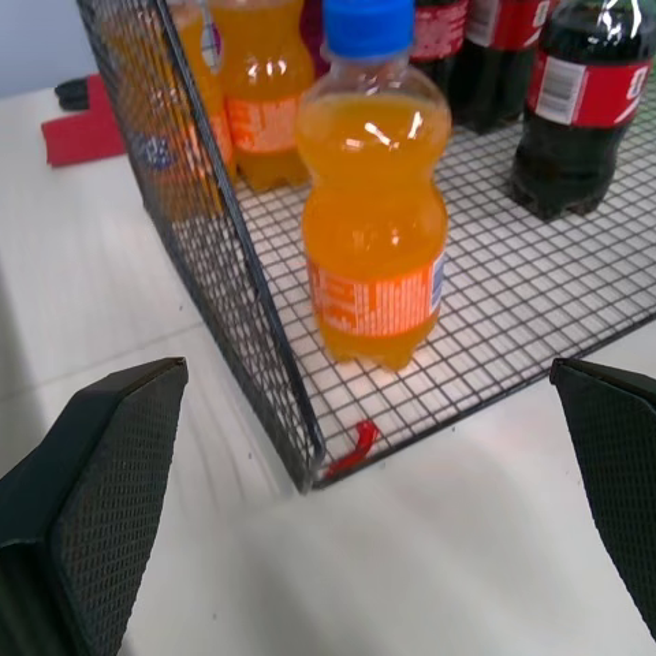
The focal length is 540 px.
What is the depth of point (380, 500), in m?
0.221
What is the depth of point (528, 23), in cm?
35.7
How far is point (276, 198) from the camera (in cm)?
37.3
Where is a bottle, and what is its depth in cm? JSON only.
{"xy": [597, 47], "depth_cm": 27.0}
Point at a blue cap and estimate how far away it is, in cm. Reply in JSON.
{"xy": [364, 28], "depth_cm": 16.5}
